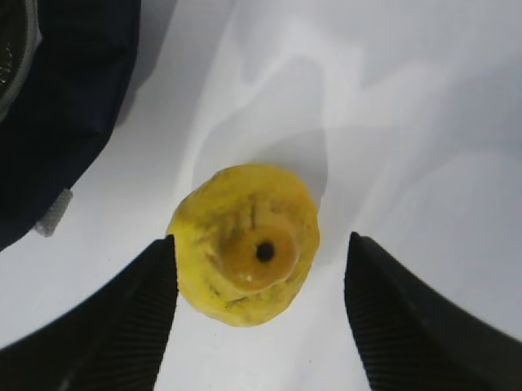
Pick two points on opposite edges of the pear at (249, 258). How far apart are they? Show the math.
Real size ≈ 7.3 cm
Edge pixels: (231, 167), (263, 322)
Size in pixels = √((263 − 231)² + (322 − 167)²) = 158 px
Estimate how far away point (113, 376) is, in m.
0.073
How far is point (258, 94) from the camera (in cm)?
21.4
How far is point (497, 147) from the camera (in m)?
0.206
